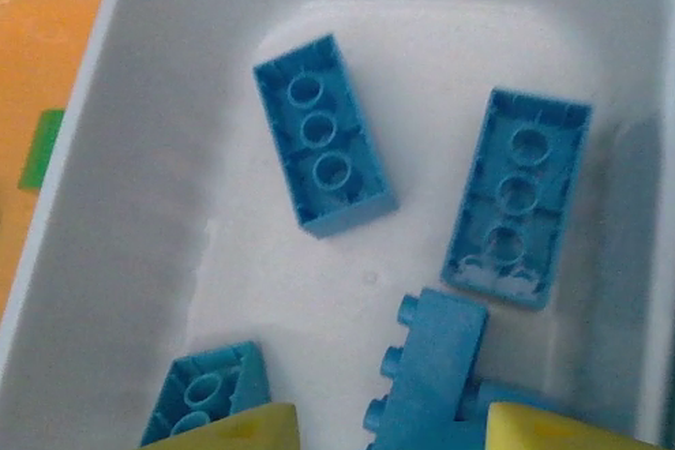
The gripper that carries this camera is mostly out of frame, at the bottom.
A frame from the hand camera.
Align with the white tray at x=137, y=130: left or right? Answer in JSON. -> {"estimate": "left"}
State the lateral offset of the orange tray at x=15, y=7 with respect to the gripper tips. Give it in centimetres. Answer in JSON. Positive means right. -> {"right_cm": -18.1}
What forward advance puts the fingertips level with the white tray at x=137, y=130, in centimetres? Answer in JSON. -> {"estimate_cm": 10.1}
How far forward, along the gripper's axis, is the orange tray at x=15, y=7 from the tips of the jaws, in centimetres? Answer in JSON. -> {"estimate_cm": 20.8}
